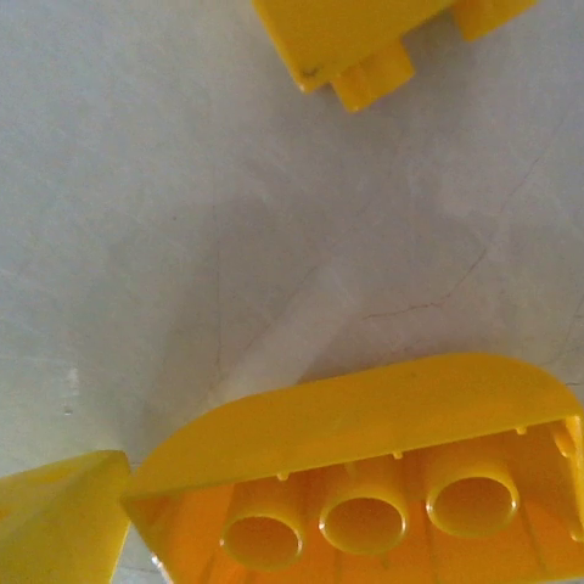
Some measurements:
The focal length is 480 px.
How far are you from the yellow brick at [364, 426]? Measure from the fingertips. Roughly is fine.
~3 centimetres
